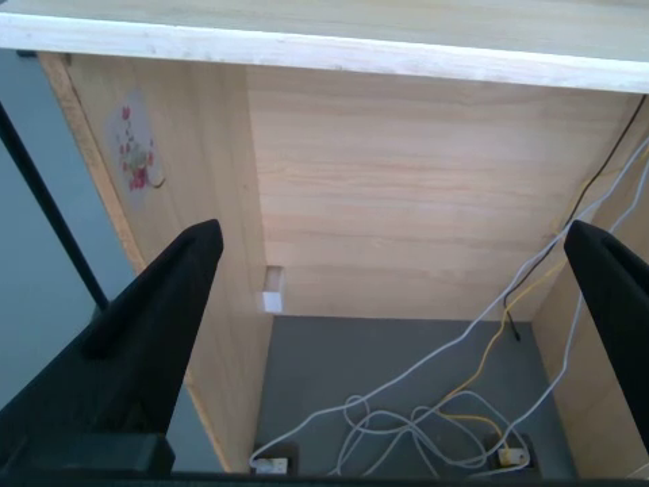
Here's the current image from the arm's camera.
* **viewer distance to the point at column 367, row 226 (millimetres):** 1038
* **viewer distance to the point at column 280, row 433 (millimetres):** 1087
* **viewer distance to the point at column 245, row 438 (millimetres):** 949
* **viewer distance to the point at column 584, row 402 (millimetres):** 1012
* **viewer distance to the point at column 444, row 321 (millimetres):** 1275
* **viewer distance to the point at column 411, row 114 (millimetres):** 837
